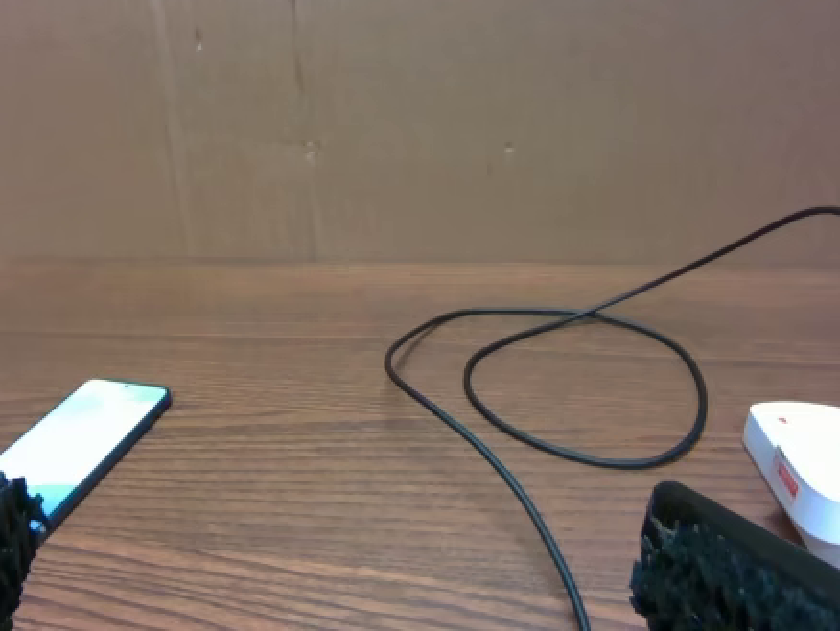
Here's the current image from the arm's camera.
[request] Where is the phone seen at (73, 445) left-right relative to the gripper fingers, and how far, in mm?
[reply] left by 175
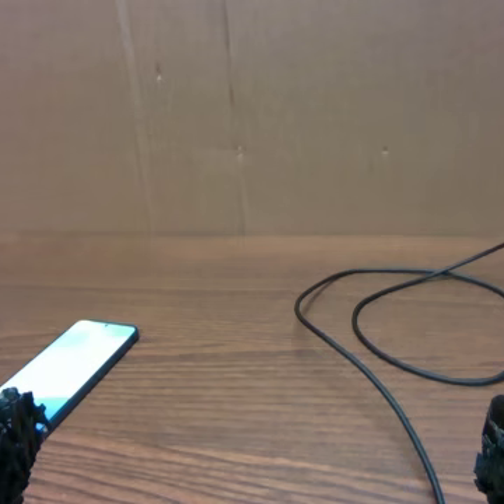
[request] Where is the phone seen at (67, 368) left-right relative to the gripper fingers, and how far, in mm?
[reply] left by 175
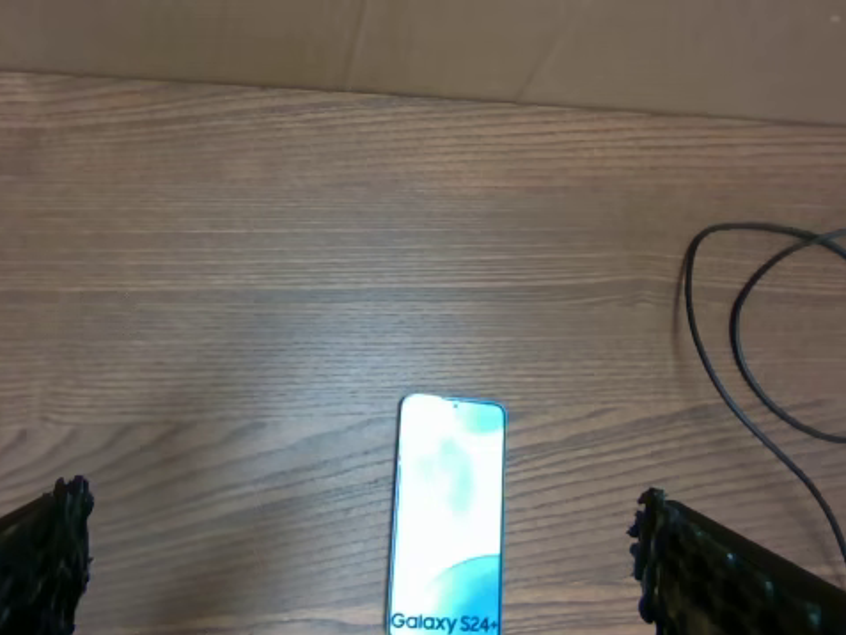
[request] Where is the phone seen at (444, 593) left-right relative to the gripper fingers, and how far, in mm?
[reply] right by 49
